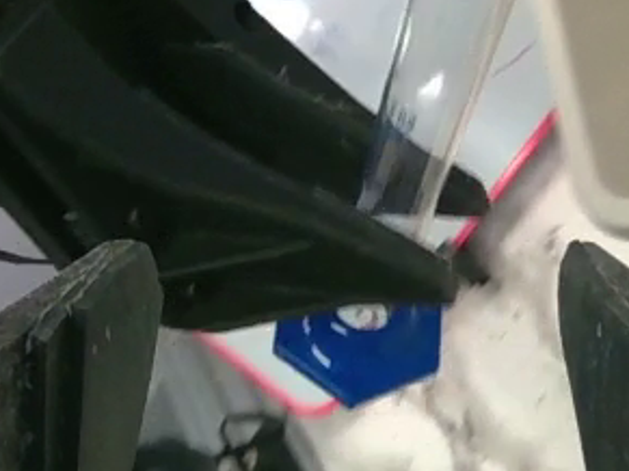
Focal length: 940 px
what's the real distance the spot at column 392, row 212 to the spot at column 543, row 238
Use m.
Just about 0.333 m.

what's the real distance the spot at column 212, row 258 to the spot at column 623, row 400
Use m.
Just about 0.144 m.

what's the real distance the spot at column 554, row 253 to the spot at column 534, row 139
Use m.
Just about 0.067 m.

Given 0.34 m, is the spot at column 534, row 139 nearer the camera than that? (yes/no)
No.

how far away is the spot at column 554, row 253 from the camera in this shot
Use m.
Around 0.537 m.

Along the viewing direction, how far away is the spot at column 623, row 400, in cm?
10.8 cm from the camera.

